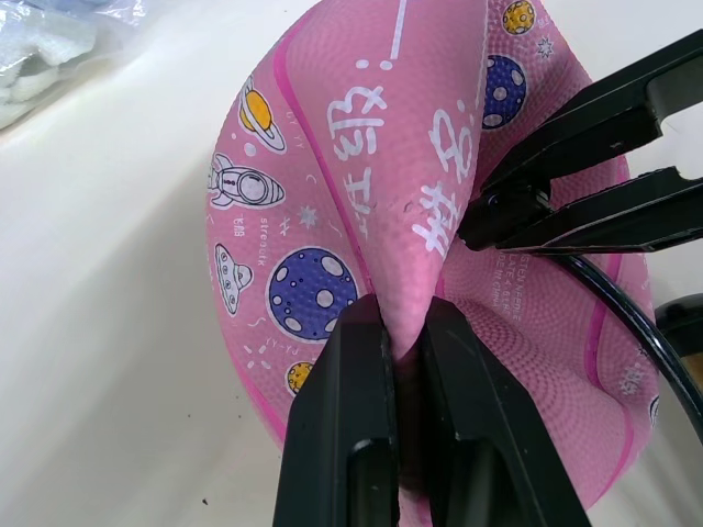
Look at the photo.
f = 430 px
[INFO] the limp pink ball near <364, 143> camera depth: 8 cm
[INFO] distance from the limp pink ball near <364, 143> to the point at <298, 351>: 6 cm
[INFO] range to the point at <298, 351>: 12 cm
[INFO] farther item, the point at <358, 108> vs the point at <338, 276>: The point at <338, 276>
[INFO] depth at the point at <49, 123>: 29 cm
